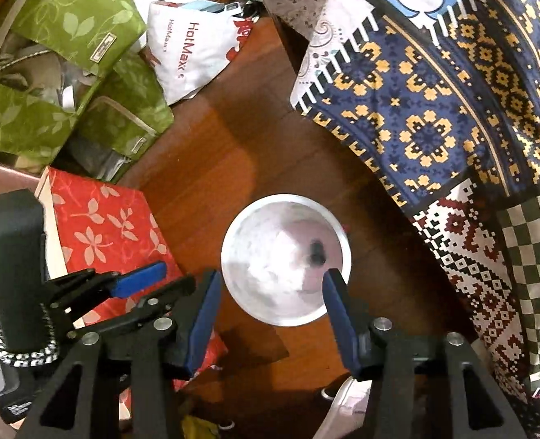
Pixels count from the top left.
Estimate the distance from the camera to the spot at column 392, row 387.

1.9 inches

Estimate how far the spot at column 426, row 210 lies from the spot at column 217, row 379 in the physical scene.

24.9 inches

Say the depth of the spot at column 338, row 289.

3.9 inches

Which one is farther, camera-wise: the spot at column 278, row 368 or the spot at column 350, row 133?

the spot at column 278, row 368

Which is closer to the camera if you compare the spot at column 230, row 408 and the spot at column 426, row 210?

the spot at column 426, row 210

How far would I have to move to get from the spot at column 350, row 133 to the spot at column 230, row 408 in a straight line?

27.6 inches

